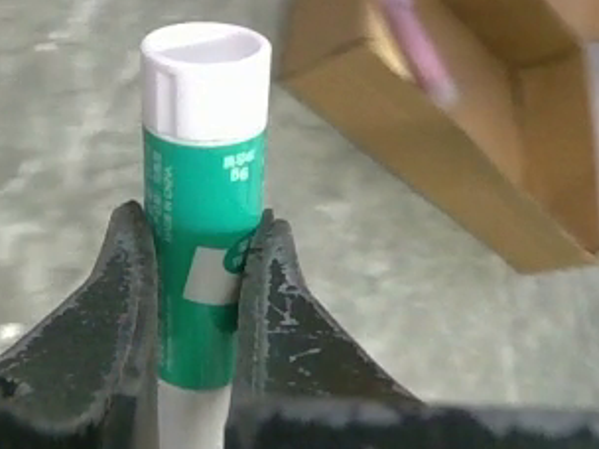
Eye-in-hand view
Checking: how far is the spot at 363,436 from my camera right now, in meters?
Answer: I'd estimate 0.034 m.
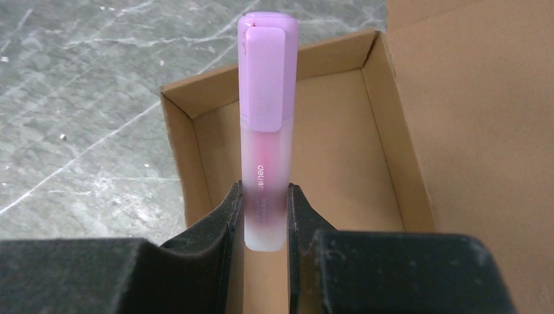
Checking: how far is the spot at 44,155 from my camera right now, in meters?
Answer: I'd estimate 0.297 m.
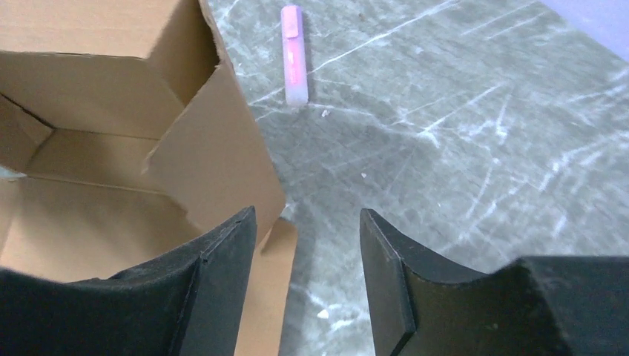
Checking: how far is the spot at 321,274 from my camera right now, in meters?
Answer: I'd estimate 0.297 m.
